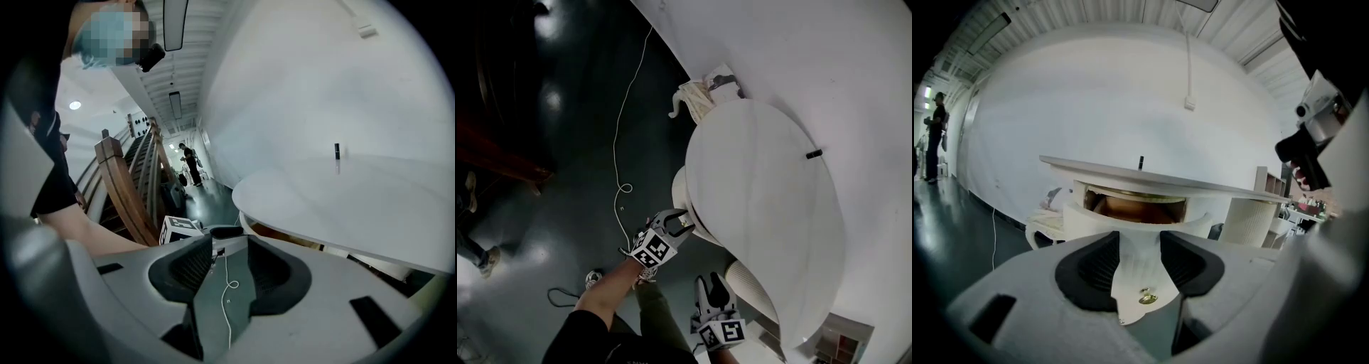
The range from the camera to the point at (1048,230) is 42.8 centimeters.
The distance from the camera to the point at (1074,127) is 63.8 centimeters.
In the depth comparison of the point at (1132,145) and the point at (1227,167), the closer one is the point at (1132,145).
In camera coordinates, the point at (1222,155) has a depth of 78.4 centimeters.
The point at (1194,113) is at a depth of 72.4 centimeters.
From the viewpoint of this photo, the point at (1069,110) is 61.8 centimeters away.
From the point at (1222,155) to the point at (1227,167) it is 12.3 centimeters.
